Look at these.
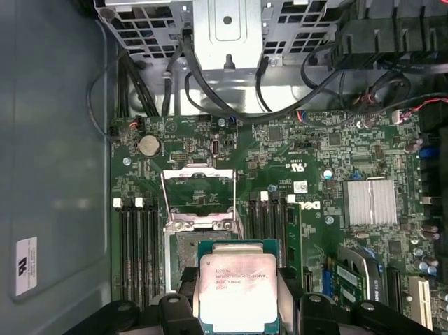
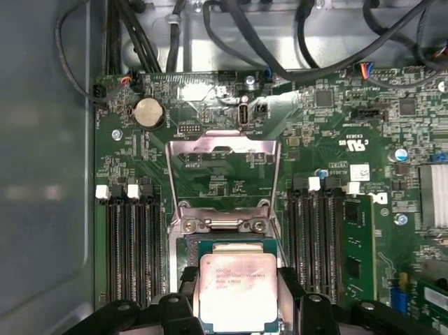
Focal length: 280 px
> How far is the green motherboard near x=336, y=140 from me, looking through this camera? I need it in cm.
19.2 centimeters
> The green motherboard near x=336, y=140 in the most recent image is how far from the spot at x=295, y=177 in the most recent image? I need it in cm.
4.0 centimeters
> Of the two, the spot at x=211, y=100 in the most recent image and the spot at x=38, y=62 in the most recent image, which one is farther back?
the spot at x=211, y=100 in the most recent image
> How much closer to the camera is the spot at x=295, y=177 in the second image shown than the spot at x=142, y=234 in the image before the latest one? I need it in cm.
7.5 centimeters
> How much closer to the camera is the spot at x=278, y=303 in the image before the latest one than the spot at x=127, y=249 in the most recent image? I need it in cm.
4.1 centimeters
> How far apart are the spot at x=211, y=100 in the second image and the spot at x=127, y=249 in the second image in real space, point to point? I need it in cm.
11.9 centimeters
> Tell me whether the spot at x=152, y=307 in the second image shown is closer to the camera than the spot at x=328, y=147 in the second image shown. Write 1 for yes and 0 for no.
1
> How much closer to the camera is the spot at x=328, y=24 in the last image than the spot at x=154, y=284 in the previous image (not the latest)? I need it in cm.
5.2 centimeters
